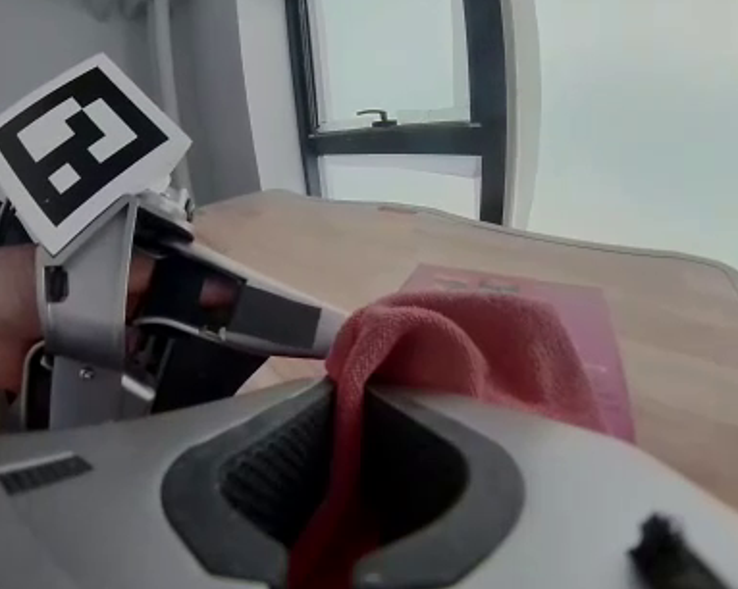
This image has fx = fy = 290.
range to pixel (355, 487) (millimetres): 108
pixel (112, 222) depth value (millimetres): 74
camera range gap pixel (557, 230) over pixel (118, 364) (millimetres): 739
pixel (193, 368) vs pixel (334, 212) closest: pixel (193, 368)
